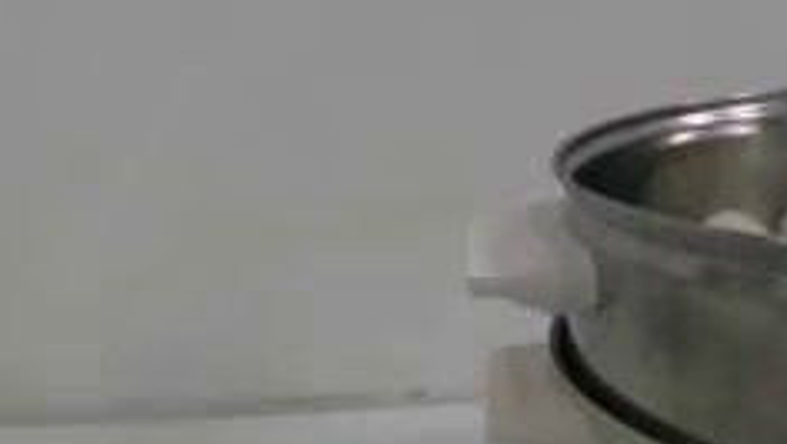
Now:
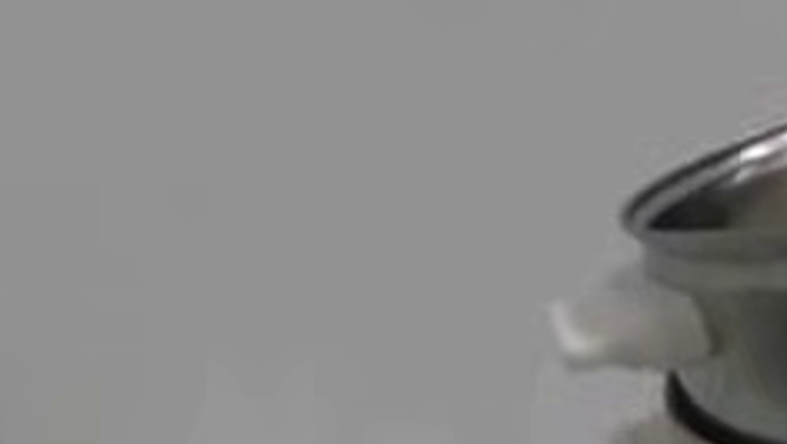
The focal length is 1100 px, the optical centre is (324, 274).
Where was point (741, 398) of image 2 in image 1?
[613, 356]
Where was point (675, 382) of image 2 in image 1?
[562, 323]
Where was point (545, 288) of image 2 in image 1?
[482, 184]
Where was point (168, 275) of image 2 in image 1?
[123, 80]
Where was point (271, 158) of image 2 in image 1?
out of view
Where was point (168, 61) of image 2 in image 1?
out of view
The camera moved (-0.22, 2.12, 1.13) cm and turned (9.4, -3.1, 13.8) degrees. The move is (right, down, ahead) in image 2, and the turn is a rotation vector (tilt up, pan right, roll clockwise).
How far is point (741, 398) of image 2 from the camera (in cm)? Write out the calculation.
Same point in image 1: (613, 356)
Lens distortion: small
Without the rotation = (613, 356) rotated by (-9.4, 3.1, -13.8) degrees = (718, 460)
Disparity in y = 460 − 398 = 62 px
Pixels from centre = 460 − 274 = 186 px
Depth = (focal length × move down − pixels from centre × move ahead) / disparity = (1100 × 2.12 − 186 × 1.13) / 62 = (2332 − 210.18) / 62 = 2121.82 / 62 = 34.2 cm
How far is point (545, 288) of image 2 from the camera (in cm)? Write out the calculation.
Same point in image 1: (482, 184)
Lens distortion: small
Without the rotation = (482, 184) rotated by (-9.4, 3.1, -13.8) degrees = (538, 321)
Disparity in y = 321 − 288 = 33 px
Pixels from centre = 321 − 274 = 47 px
Depth = (focal length × move down − pixels from centre × move ahead) / disparity = (1100 × 2.12 − 47 × 1.13) / 33 = (2332 − 53.11) / 33 = 2278.89 / 33 = 69.1 cm
